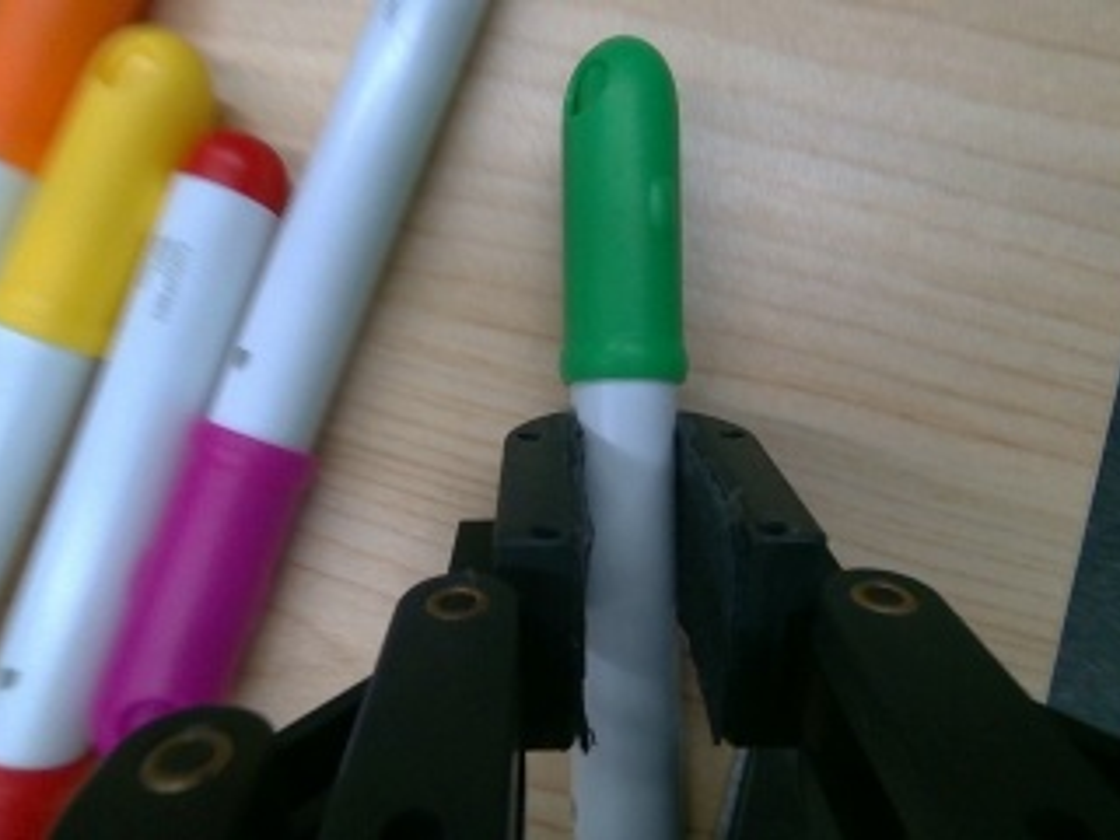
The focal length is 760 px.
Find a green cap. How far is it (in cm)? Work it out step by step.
Location: (624, 250)
Edge pixels: (565, 211), (677, 211)
Span in pixels = 677 - 565 = 112 px
Physical span ≈ 1.3 cm
Distance from the camera = focal length * physical span / span in pixels = 760 * 1.3 / 112 = 8.8 cm
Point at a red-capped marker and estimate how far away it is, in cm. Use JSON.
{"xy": [15, 768], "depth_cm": 9.8}
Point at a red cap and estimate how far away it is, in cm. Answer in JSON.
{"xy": [232, 159], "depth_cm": 10.6}
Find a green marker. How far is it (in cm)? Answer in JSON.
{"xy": [624, 362], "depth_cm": 8.5}
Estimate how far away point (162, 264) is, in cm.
10.4
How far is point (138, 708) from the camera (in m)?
0.10
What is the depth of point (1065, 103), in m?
0.12
